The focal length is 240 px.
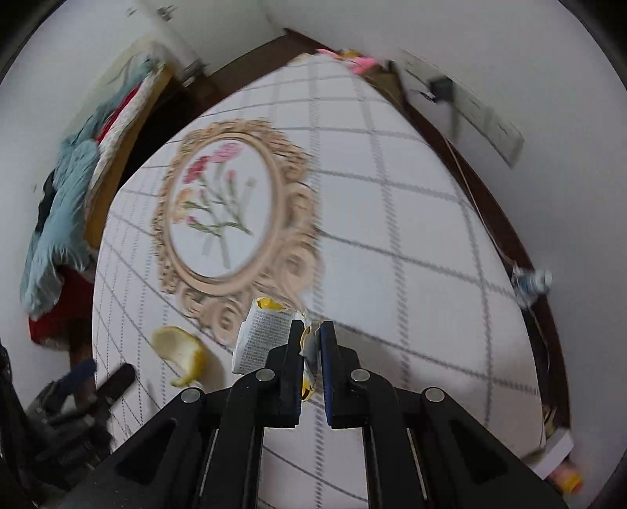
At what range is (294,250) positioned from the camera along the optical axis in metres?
0.186

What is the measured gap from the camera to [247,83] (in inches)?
50.33

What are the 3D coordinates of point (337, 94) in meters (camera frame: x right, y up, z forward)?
(0.030, 0.203, 0.235)

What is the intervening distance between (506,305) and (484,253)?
0.039m

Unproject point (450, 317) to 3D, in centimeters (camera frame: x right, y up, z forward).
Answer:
(8.7, -3.3, 13.3)

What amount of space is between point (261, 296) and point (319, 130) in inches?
6.86

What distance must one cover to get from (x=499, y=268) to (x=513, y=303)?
26 millimetres

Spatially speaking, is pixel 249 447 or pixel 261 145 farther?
pixel 261 145

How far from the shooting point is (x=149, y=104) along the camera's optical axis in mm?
1067

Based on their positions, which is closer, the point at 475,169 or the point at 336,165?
the point at 336,165

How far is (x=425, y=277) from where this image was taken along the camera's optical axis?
146 mm

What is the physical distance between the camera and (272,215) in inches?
8.08

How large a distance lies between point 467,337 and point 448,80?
0.570m

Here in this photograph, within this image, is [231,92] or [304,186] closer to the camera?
[304,186]

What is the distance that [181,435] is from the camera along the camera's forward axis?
1.69 inches

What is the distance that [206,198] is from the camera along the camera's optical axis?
0.825 feet

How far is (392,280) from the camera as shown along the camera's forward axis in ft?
0.503
